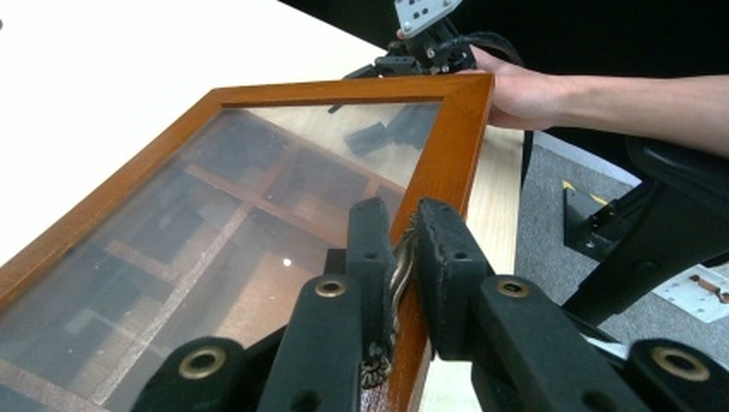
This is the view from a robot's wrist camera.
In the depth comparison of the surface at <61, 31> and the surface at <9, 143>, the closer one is the surface at <9, 143>.
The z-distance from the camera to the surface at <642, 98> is 32.4 cm.
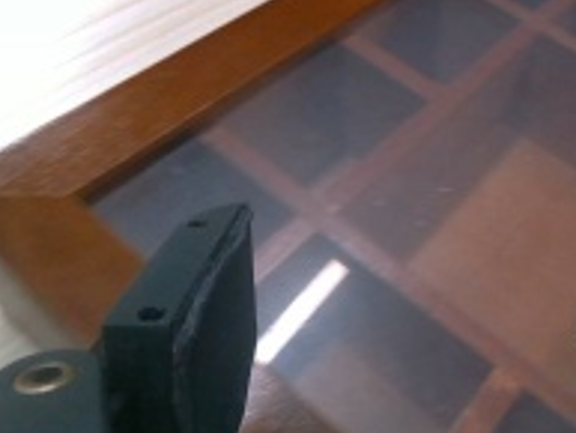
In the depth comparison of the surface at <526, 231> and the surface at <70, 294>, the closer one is the surface at <70, 294>.
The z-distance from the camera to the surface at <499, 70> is 22.3 cm.
